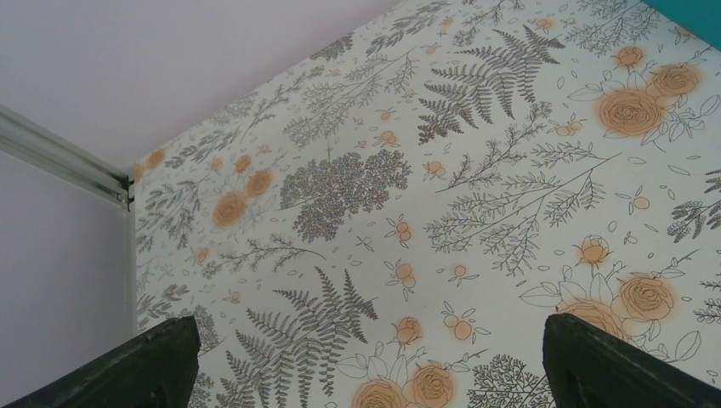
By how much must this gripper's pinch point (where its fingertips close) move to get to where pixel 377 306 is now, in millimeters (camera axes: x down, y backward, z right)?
(45, -187, 10)

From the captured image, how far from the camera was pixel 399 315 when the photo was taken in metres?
0.274

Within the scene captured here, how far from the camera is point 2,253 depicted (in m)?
0.330

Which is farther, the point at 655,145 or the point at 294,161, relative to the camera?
the point at 294,161

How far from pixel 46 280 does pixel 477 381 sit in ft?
1.315

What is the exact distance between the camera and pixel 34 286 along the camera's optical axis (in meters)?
0.342

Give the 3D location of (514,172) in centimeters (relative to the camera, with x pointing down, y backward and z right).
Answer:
(-2.4, -29.2, 12.1)

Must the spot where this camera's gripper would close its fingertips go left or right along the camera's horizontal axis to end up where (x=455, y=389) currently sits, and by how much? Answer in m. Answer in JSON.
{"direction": "right", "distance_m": 0.060}

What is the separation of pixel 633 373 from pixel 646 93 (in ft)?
0.992

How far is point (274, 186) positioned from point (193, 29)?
19.0 centimetres

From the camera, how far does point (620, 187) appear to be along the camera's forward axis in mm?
260

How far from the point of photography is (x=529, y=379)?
22.9 cm

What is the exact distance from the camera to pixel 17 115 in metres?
0.394

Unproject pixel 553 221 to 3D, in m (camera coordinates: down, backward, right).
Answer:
(0.013, -0.265, 0.139)

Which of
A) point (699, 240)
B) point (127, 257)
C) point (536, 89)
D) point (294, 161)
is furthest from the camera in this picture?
point (127, 257)

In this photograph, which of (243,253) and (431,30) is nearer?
(243,253)

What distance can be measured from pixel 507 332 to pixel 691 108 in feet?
0.700

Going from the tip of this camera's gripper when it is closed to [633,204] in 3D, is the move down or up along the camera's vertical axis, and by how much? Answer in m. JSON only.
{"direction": "up", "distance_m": 0.033}

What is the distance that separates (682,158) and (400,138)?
0.210 m

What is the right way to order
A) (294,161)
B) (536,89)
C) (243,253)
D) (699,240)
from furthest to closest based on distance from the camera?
(294,161), (243,253), (536,89), (699,240)

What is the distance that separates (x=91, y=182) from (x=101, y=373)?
1.614 ft

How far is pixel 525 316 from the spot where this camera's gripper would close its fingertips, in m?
0.189

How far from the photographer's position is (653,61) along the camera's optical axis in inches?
11.48

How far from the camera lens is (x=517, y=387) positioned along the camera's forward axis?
0.753 ft

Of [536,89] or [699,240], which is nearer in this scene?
[699,240]

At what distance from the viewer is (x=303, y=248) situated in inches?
12.92

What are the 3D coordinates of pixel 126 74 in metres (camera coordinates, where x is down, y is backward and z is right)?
(-0.141, -0.400, -0.259)
